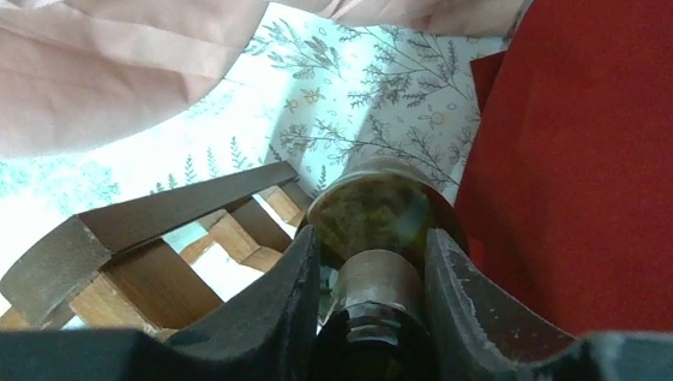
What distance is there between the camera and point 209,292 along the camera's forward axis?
177mm

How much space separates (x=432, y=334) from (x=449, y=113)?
1.072 feet

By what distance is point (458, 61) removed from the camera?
377mm

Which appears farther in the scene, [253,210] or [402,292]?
[253,210]

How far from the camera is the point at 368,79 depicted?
0.386m

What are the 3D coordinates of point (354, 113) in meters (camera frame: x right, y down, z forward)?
(0.014, -0.058, 0.390)

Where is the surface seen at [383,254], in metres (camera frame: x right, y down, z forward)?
(0.012, 0.016, 0.134)

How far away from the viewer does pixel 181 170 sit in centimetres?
41.0

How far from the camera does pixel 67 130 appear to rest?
12.41 inches

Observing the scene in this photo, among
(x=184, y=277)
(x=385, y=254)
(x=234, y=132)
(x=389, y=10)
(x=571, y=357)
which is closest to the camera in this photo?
(x=571, y=357)

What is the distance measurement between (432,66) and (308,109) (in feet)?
0.322

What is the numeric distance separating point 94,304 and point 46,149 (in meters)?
0.205

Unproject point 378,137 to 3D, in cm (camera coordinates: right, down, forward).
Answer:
(3.2, -4.0, 39.0)

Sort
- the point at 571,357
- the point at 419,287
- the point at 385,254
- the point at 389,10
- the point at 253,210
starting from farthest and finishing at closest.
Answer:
the point at 389,10 → the point at 253,210 → the point at 385,254 → the point at 419,287 → the point at 571,357

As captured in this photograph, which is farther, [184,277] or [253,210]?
[253,210]

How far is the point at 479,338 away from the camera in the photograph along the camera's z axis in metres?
0.071

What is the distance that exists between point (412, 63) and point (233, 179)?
17.3cm

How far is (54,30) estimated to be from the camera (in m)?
0.329

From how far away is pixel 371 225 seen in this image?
0.145 m

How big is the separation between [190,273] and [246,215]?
0.312ft

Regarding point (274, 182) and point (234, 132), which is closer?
point (274, 182)

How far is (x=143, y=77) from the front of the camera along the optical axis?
35.6 centimetres
